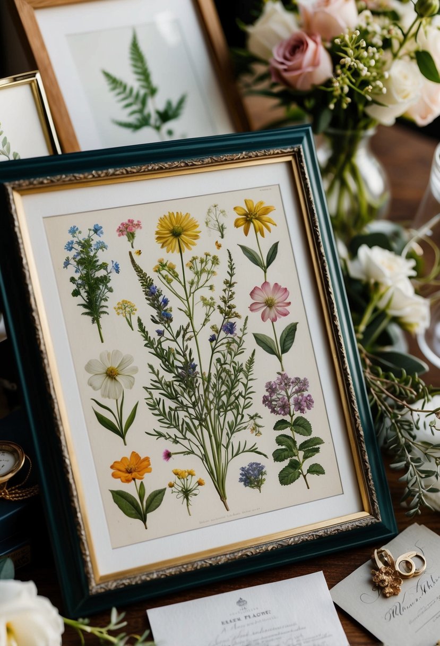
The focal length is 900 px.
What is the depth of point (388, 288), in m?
0.72
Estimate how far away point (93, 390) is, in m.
0.60
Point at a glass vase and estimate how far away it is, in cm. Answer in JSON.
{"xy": [352, 180], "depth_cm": 85.9}
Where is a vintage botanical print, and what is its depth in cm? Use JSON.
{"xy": [192, 361], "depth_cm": 62.4}
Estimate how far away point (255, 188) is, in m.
0.65
